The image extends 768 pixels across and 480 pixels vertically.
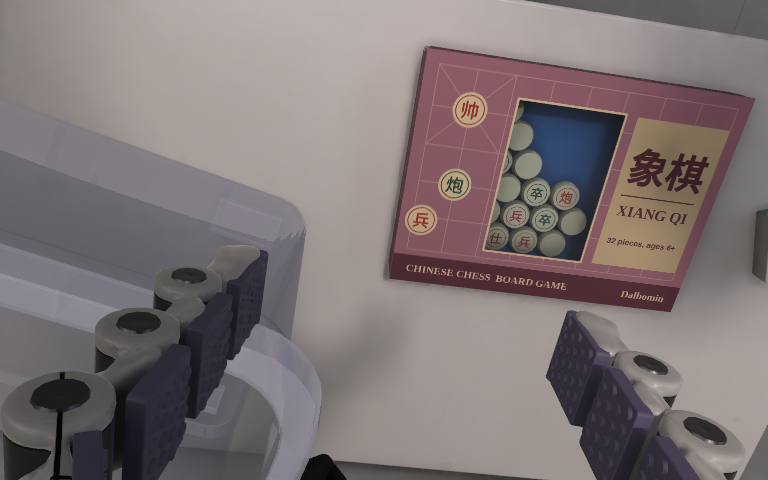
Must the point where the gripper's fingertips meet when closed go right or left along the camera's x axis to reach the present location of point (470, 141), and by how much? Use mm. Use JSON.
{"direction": "right", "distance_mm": 52}

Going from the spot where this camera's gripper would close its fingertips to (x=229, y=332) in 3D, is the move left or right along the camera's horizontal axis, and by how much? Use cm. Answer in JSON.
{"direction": "left", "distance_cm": 4.3}

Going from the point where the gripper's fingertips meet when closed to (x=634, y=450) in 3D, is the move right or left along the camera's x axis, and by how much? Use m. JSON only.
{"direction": "right", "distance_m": 0.045}

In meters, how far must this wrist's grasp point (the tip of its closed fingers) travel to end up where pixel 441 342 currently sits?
0.339

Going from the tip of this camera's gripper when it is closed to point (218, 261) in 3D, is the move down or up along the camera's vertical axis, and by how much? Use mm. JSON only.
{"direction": "up", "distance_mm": 20}

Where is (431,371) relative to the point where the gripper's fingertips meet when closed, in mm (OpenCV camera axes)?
(35, 91, 342)

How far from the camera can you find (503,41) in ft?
1.256

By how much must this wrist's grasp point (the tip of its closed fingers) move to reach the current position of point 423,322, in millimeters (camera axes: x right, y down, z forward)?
(26, 44, 322)

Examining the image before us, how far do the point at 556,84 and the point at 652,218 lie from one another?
0.416 feet

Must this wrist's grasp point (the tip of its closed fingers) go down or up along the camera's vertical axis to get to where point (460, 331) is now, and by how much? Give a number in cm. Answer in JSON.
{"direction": "down", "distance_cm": 5.3}

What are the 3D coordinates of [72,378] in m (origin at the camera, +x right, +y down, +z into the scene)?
(-0.049, 0.022, 0.087)

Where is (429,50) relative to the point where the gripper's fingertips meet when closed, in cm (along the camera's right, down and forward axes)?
(2.2, -14.8, 21.0)

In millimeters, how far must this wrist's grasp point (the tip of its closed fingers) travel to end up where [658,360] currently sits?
61

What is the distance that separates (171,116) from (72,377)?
1.130 ft

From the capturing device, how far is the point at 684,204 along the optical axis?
404 mm

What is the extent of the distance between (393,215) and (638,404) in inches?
12.75

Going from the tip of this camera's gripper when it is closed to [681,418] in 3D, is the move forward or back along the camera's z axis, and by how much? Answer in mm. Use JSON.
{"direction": "back", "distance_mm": 37}

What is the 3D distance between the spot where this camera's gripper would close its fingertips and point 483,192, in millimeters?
264

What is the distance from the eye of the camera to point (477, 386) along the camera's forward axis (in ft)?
1.631

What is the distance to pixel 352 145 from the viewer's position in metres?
0.409
